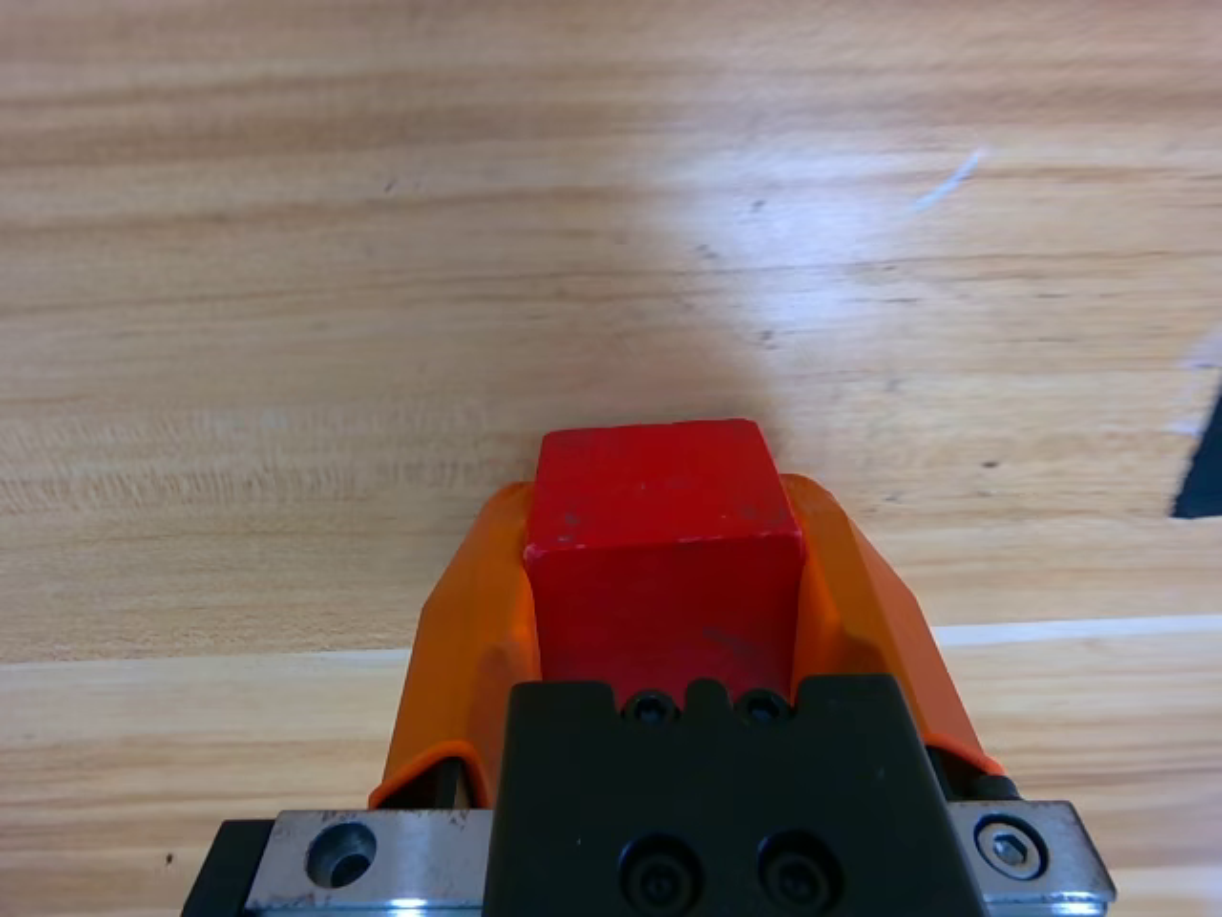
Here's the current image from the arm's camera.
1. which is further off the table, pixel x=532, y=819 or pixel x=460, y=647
pixel x=532, y=819
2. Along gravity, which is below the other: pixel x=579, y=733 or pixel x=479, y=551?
pixel x=479, y=551
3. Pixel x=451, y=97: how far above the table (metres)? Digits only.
0.000
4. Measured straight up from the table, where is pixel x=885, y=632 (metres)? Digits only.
0.057
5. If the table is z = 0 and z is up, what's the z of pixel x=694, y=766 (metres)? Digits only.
0.083
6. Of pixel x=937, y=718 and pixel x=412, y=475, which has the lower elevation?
pixel x=412, y=475
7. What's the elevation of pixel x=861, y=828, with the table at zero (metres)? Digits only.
0.090
